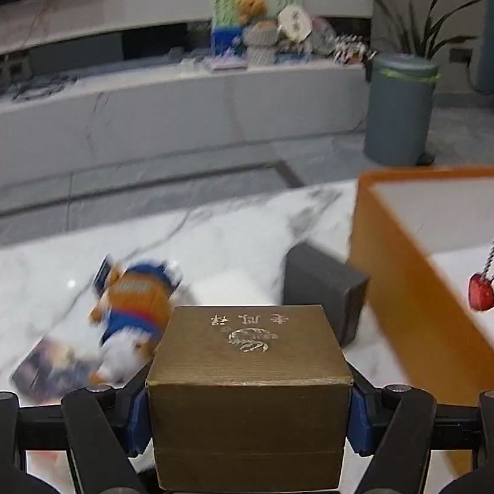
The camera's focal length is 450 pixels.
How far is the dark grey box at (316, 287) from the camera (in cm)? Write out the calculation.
Actual size ≈ 7.6 cm
Endpoints: (283, 266), (360, 315)
Size in the image = √((360 − 283)² + (315 − 266)²) = 91 px
Distance = focal length × actual size / size in the image = 450 × 7.6 / 91 = 37.6 cm
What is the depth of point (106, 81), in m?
1.42
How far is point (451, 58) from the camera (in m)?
1.80
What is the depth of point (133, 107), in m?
1.42
